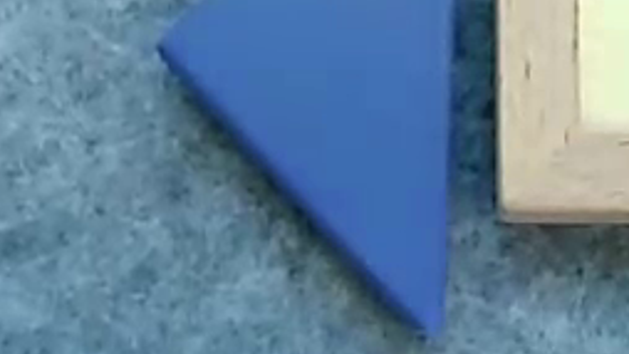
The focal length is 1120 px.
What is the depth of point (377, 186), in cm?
12.6
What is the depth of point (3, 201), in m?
0.135
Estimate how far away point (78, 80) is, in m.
0.136
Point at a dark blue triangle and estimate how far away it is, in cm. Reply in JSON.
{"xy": [350, 112], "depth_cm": 12.7}
